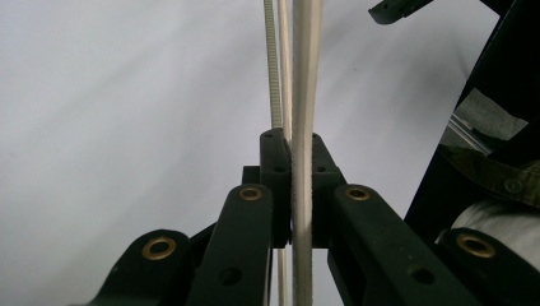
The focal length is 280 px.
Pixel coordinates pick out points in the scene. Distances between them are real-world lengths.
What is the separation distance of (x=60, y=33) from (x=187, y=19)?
0.348 feet

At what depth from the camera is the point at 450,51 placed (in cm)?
36.3

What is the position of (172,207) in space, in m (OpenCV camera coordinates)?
(-0.072, 0.040, 0.204)

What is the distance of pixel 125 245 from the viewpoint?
18.8cm

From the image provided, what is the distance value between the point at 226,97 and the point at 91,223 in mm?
142

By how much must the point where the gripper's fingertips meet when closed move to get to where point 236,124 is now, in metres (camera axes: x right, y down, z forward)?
(-0.034, -0.021, 0.134)

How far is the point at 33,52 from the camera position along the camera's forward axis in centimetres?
21.5

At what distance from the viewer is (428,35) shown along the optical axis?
362mm

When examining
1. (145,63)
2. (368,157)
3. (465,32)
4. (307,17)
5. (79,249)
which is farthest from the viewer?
(465,32)

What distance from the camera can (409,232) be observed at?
0.062 m

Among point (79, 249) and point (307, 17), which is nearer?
point (307, 17)

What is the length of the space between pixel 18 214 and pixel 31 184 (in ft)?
0.067

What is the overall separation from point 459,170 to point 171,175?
32.1cm

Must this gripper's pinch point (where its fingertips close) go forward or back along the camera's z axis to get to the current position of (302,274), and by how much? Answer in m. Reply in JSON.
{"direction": "back", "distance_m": 0.033}

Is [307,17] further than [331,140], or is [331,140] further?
[331,140]

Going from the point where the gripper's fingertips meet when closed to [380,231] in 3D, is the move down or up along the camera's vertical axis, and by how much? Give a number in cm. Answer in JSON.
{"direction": "down", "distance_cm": 2.3}

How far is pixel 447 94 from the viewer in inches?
13.07

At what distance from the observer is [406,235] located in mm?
62

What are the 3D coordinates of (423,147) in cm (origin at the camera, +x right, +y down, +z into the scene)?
(16.3, -0.6, 29.2)

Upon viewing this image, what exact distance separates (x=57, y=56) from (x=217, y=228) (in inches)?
9.45

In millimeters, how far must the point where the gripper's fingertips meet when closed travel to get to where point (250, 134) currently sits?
137

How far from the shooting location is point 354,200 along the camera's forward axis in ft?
0.246

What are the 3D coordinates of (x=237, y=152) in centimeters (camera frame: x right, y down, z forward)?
(-2.7, -0.1, 23.3)

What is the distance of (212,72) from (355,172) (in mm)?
162

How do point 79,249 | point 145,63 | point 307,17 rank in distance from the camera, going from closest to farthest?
point 307,17 < point 79,249 < point 145,63

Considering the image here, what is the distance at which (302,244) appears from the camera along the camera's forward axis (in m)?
0.075

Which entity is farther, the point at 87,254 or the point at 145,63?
the point at 145,63
